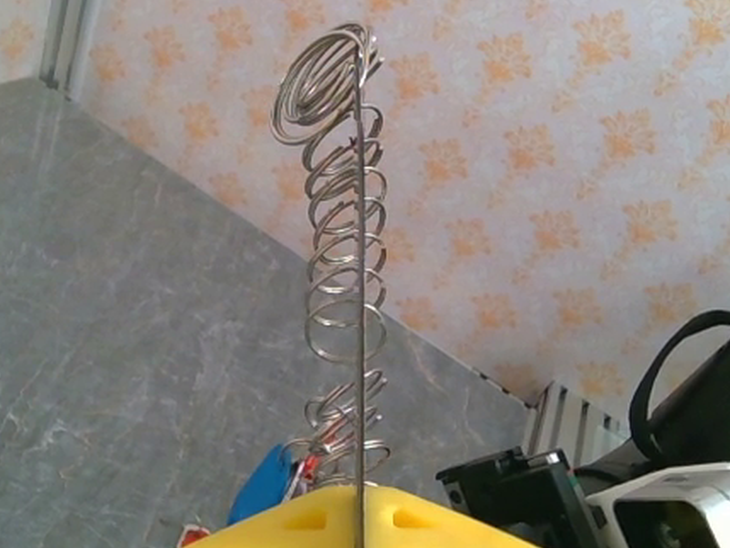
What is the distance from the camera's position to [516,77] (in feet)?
2.197

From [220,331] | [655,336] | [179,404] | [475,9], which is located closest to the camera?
[179,404]

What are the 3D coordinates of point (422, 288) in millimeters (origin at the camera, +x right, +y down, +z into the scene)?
(69, 17, 807)

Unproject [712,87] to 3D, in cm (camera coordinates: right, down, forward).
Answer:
(31.7, -17.0, 61.3)

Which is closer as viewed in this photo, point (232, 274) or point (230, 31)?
point (232, 274)

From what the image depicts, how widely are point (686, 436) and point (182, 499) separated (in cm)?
34.4

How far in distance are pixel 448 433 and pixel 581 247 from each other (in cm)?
24.5

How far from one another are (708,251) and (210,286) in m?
0.498

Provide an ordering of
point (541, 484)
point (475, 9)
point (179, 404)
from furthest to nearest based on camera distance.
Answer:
point (475, 9)
point (179, 404)
point (541, 484)

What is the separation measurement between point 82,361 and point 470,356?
0.462 meters

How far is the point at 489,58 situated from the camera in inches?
26.45

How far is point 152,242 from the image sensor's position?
2.195 feet

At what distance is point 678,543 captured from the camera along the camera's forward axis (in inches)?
7.44

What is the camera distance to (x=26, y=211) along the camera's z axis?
0.621m

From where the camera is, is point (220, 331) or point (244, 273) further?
point (244, 273)

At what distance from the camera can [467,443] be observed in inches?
25.69

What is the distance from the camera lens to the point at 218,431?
0.533 m

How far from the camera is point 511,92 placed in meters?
0.678

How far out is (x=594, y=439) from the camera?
74.3 centimetres

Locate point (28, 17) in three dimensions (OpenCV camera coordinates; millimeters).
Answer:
(-396, -301, 771)

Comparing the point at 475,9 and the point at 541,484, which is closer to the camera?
the point at 541,484

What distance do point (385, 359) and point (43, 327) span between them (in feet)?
1.070

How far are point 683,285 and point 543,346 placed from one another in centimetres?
16.6
